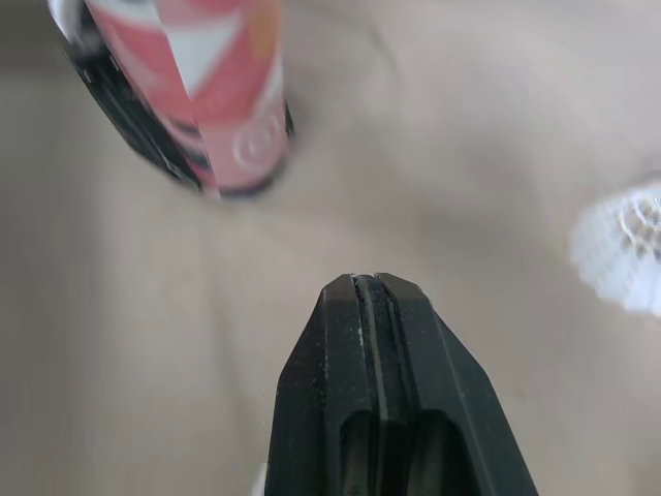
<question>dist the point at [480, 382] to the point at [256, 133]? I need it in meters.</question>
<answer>0.139 m</answer>
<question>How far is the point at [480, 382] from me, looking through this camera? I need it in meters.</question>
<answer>0.064 m</answer>
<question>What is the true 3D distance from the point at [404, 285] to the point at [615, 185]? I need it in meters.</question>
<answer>0.210 m</answer>
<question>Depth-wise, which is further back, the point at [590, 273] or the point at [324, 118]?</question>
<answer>The point at [324, 118]</answer>
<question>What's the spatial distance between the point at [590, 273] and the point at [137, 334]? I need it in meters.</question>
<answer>0.219 m</answer>
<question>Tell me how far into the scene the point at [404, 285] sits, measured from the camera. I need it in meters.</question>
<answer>0.081 m</answer>
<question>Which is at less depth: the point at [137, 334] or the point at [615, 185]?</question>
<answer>The point at [137, 334]</answer>
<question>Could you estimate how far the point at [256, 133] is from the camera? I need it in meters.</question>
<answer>0.171 m</answer>
